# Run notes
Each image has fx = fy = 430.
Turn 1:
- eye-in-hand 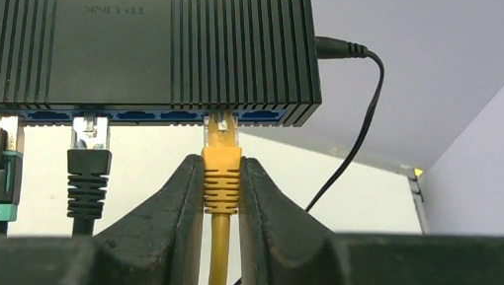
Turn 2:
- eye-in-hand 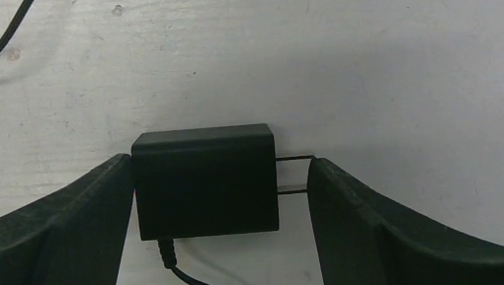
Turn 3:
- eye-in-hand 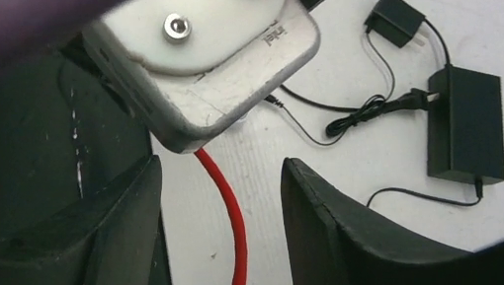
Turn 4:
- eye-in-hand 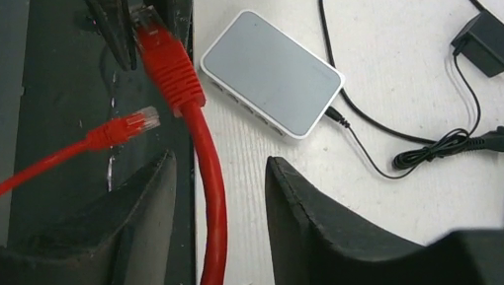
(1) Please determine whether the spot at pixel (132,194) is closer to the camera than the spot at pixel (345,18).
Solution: Yes
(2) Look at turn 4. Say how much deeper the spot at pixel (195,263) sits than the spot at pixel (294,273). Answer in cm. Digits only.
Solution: 23.1
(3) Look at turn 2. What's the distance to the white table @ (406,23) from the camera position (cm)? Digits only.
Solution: 16.4
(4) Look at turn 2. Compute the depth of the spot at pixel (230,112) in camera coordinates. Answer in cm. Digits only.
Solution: 16.6
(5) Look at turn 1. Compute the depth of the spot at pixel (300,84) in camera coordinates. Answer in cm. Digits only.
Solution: 14.0
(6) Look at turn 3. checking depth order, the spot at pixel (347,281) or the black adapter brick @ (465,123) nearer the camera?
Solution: spot at pixel (347,281)
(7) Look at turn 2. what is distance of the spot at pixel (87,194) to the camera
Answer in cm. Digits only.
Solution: 10.1
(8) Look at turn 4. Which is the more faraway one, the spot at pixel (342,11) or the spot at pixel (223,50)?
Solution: spot at pixel (342,11)
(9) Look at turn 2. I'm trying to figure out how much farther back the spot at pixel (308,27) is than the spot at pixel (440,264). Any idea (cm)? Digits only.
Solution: 10.0
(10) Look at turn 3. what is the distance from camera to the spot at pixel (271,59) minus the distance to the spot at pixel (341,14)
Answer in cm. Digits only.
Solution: -36.5
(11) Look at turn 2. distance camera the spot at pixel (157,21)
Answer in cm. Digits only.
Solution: 15.7
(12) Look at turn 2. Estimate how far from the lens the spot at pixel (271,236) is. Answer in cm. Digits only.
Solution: 17.9
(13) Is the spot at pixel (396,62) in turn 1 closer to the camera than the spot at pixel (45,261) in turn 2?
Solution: No
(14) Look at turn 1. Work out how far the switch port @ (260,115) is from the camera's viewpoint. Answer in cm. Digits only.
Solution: 14.8
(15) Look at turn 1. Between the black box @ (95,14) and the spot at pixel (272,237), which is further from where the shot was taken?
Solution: black box @ (95,14)
